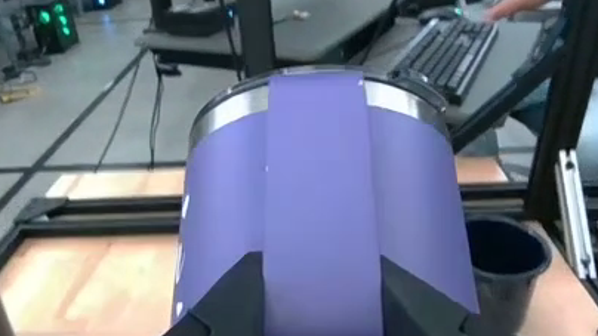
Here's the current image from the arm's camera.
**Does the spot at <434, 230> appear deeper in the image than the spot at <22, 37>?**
No.

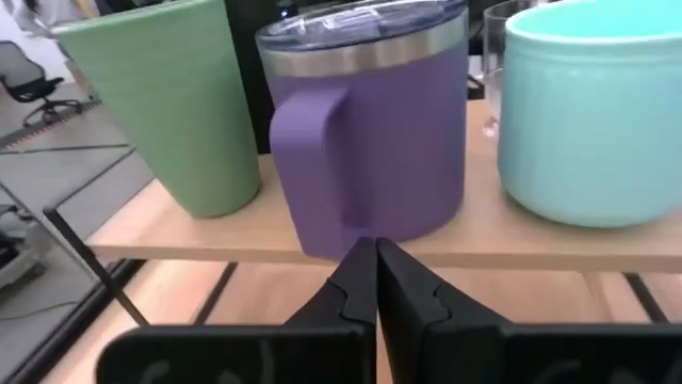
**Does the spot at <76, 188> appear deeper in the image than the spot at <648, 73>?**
Yes.

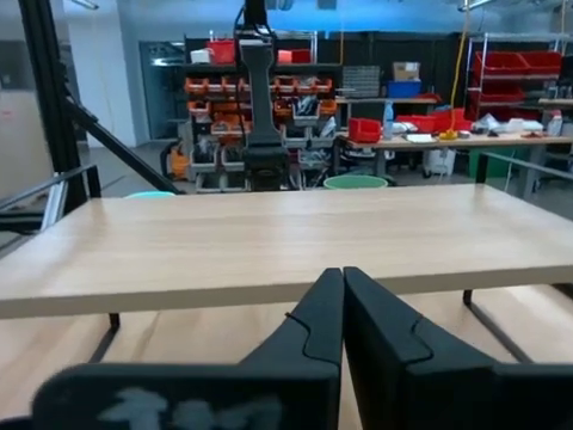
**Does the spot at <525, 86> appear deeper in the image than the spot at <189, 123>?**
Yes.

